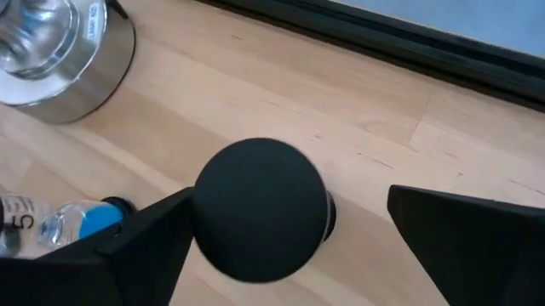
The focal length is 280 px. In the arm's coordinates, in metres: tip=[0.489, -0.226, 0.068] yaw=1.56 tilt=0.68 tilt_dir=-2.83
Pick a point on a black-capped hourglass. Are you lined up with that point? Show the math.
Black-capped hourglass: pixel (260, 223)
Spot straight below the gripper: (298, 198)
Offset right in the image ≈ -0.010 m
Offset up in the image ≈ -0.010 m
Image right, in the arm's axes = (cos(yaw), sin(yaw)) = (cos(1.56), sin(1.56)) = (0.011, 1.000)
Image up, in the arm's axes = (-sin(yaw), cos(yaw)) = (-1.000, 0.011)
Move = offset right × image right + offset up × image up = -0.010 × (0.011, 1.000) + (-0.010) × (-1.000, 0.011) = (0.010, -0.010) m
Target = tip + move = (0.489, -0.226) + (0.010, -0.010) = (0.499, -0.236) m
Distance to move = √(0.010² + (-0.010)²) = 0.014 m
Lined up (within 0.02 m)? 0.014 < 0.02, so yes
